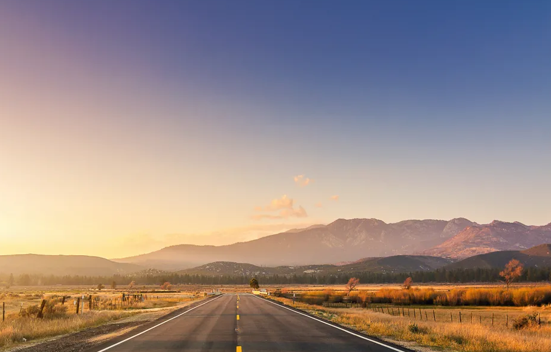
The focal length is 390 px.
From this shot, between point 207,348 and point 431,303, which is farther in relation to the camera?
point 431,303

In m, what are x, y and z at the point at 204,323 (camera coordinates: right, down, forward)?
(-3.90, 8.16, 20.54)

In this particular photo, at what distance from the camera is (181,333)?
16.3 meters

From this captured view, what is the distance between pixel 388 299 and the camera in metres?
69.4

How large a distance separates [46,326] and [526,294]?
68.5m

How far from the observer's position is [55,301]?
1208 inches

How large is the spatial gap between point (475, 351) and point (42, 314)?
923 inches

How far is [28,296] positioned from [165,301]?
30.4 metres

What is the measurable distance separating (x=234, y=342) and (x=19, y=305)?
149 ft

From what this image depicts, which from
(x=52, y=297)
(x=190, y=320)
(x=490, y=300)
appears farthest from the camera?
(x=490, y=300)

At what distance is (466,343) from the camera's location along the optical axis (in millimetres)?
13603

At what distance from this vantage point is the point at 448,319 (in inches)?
1562

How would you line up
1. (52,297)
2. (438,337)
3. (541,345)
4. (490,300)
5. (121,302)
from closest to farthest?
(541,345)
(438,337)
(121,302)
(52,297)
(490,300)

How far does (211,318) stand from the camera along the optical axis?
78.8ft

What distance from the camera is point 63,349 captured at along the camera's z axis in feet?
41.2

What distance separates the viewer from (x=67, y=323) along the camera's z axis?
2064cm

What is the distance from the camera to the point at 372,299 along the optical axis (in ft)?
221

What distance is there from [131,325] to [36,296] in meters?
58.8

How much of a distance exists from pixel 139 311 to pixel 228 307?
26.6ft

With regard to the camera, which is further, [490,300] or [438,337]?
[490,300]

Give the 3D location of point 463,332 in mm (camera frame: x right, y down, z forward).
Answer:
(7866, 6670, 16422)

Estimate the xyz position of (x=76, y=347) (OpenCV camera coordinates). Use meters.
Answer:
(-7.01, 6.06, 12.81)

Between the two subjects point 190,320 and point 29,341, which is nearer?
point 29,341
